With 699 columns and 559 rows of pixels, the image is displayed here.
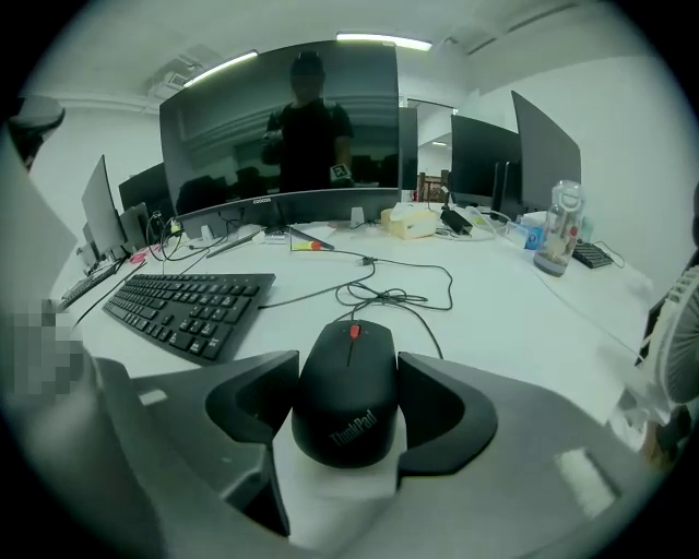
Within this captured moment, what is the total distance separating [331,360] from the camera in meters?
0.096

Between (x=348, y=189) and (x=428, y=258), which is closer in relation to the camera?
(x=428, y=258)

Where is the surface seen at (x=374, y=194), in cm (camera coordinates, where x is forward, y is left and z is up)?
(34.8, -5.2, 18.0)

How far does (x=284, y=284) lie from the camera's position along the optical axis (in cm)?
23.3

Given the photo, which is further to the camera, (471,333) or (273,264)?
(273,264)

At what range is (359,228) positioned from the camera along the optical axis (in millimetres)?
466

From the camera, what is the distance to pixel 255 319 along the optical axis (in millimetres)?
169

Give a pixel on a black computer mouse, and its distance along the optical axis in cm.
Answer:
[347, 394], 7.8 cm

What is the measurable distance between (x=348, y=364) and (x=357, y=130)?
39.2 centimetres

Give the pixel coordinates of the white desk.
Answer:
(524, 318)

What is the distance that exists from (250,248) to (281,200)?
14.5 cm

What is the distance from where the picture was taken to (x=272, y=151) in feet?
0.932

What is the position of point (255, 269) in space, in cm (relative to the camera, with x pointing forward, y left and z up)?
(28.4, 18.1, 1.0)

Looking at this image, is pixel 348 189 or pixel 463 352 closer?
pixel 463 352

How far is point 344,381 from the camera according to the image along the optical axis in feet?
0.276

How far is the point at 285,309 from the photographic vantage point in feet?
0.601

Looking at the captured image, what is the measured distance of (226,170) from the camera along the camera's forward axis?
0.292 meters

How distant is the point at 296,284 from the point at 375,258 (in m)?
0.135

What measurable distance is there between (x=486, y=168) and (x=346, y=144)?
28.95 inches
